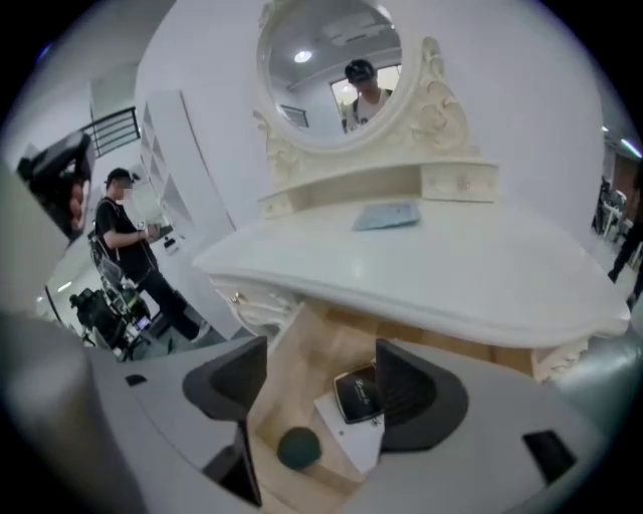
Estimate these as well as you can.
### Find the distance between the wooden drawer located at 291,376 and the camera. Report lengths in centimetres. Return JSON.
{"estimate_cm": 19.7}

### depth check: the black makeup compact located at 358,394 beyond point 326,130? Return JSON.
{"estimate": false}

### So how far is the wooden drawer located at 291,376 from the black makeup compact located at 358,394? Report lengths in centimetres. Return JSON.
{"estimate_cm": 10.1}

